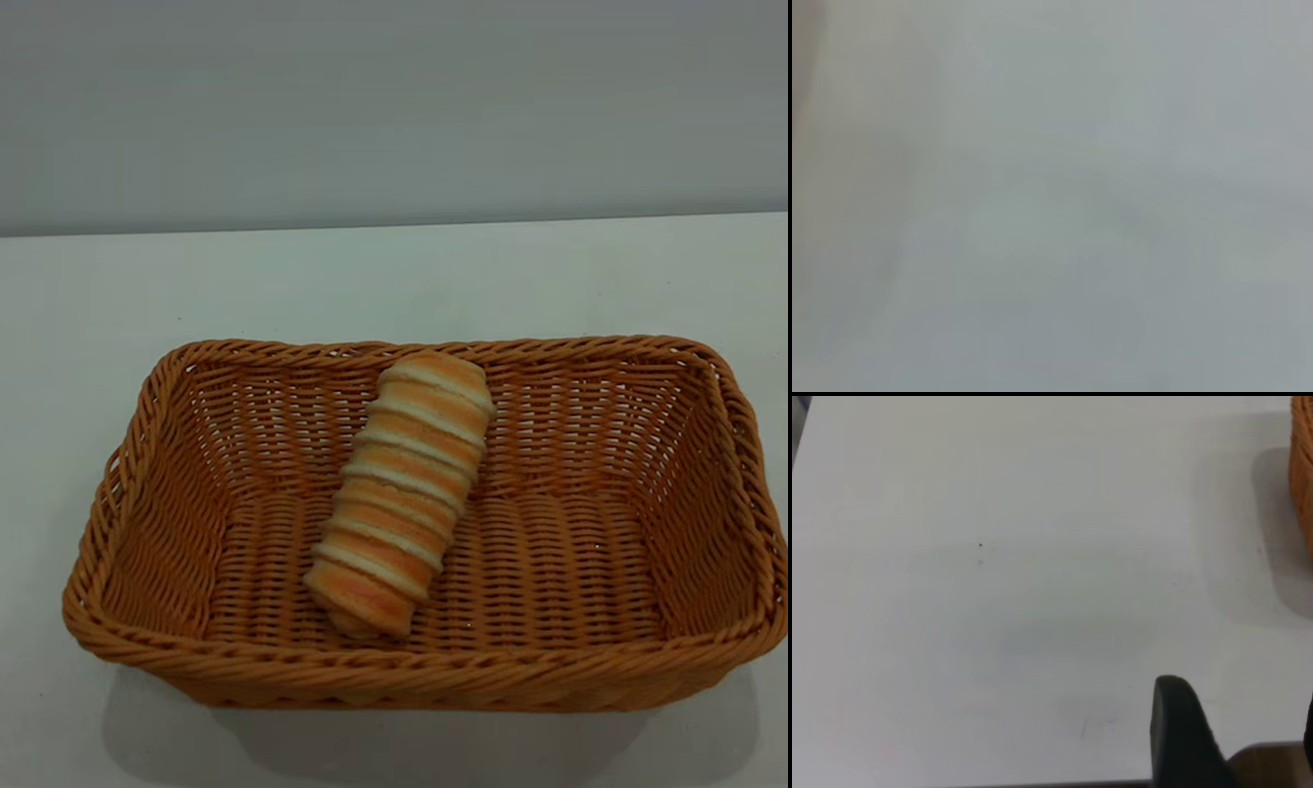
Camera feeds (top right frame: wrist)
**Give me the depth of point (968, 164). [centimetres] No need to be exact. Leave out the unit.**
49

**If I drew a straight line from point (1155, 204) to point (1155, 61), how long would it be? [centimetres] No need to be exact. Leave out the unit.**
8

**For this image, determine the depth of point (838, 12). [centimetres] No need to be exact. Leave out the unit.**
53

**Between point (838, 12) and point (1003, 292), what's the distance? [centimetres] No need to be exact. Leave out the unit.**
16

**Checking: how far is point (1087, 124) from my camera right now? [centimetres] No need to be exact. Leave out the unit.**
51

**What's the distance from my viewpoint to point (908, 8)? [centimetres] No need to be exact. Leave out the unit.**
53

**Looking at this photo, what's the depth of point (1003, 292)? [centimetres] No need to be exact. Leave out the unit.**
46

